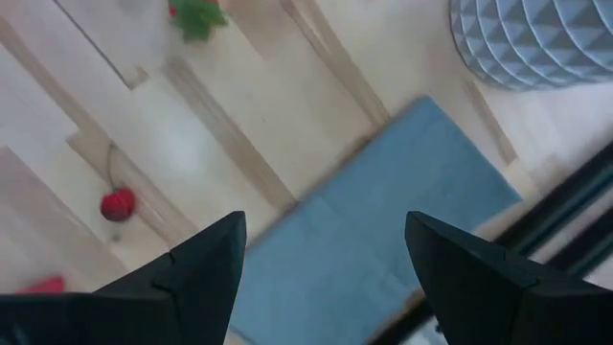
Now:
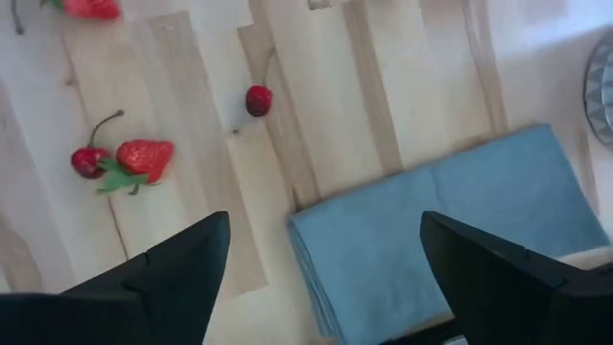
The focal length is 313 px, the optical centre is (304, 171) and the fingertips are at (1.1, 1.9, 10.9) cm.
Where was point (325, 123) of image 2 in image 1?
[197, 191]
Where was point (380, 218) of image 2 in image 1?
[292, 259]
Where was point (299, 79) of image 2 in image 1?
[151, 160]
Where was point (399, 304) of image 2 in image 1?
[348, 334]
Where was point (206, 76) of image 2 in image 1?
[56, 197]
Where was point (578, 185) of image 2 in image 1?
[477, 150]
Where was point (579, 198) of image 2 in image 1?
[484, 164]
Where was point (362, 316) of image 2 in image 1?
out of view
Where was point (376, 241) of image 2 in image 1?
[299, 282]
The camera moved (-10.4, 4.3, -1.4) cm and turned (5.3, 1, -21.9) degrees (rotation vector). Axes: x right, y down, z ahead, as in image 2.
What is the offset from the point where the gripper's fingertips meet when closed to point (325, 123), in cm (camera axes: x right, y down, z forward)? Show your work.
In image 1: (197, 191)
Lens distortion: small
Corrected for the turn = (197, 191) rotated by (-5.3, -1, 21.9) degrees = (185, 177)
Parallax in x = 185 - 325 = -140 px
Pixels from centre = 185 - 304 = -119 px
Depth = (focal length × move right - pixels from centre × move ahead) / parallax = (313 × (-10.4) - (-119) × (-1.4)) / (-140) = (-3255.2 - 166.6) / (-140) = -3421.8 / (-140) = 24.4 cm
Right of the camera = (x - centre x) × depth / focal length = (325 - 304) × 24.4 / 313 = 1.6 cm
Down from the camera = (y - centre y) × depth / focal length = (123 - 171) × 24.4 / 313 = -3.7 cm
From the fingertips = (right, down, depth) - fingertips = (1.6, -3.7, 24.4) - (1.1, 1.9, 10.9) = (0.5, -5.6, 13.5) cm
Between the fingers? no
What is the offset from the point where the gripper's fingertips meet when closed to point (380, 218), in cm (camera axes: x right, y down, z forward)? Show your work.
In image 1: (292, 259)
Lens distortion: small
Corrected for the turn = (292, 259) rotated by (-5.3, -1, 21.9) degrees = (248, 278)
Parallax in x = 248 - 380 = -132 px
Pixels from centre = 248 - 304 = -56 px
Depth = (focal length × move right - pixels from centre × move ahead) / parallax = (313 × (-10.4) - (-56) × (-1.4)) / (-132) = (-3255.2 - 78.4) / (-132) = -3333.6 / (-132) = 25.3 cm
Right of the camera = (x - centre x) × depth / focal length = (380 - 304) × 25.3 / 313 = 6.1 cm
Down from the camera = (y - centre y) × depth / focal length = (218 - 171) × 25.3 / 313 = 3.8 cm
From the fingertips = (right, down, depth) - fingertips = (6.1, 3.8, 25.3) - (1.1, 1.9, 10.9) = (5.0, 1.9, 14.4) cm
Between the fingers? no
